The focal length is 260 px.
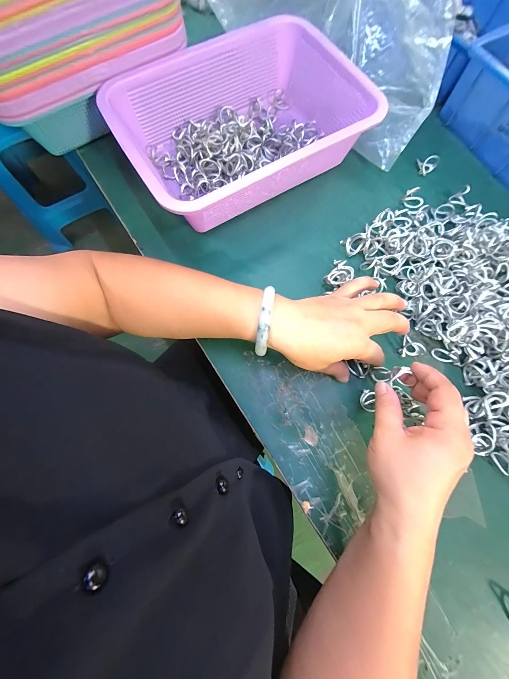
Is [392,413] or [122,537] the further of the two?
[392,413]

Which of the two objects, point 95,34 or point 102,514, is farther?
point 95,34

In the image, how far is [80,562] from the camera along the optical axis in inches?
4.67

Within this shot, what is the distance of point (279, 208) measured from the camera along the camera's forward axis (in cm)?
36.5

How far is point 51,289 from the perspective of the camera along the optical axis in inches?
8.04

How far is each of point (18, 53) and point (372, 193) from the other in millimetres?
434

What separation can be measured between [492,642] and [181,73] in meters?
0.71

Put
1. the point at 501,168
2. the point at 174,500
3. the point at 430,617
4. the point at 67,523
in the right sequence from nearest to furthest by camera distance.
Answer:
1. the point at 67,523
2. the point at 174,500
3. the point at 430,617
4. the point at 501,168

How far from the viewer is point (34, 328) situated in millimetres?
174

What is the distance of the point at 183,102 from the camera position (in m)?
0.37

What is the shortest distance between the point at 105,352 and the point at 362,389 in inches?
10.50

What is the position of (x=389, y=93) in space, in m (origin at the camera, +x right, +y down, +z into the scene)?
(0.185, -0.336, 0.355)

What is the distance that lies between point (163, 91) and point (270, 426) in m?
0.45

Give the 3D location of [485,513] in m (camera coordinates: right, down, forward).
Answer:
(0.236, 0.177, 0.265)

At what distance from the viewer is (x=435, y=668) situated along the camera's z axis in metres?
0.23

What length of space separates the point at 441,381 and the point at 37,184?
1935 mm

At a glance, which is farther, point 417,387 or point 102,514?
point 417,387

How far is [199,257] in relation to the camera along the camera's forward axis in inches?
13.52

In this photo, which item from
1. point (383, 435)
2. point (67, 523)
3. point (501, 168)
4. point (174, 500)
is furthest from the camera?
point (501, 168)

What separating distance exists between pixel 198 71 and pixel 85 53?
0.13 metres

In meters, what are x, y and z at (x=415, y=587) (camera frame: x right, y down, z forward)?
(0.111, 0.172, 0.181)

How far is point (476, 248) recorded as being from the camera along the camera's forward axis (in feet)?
1.04

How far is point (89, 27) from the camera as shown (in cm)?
28.0
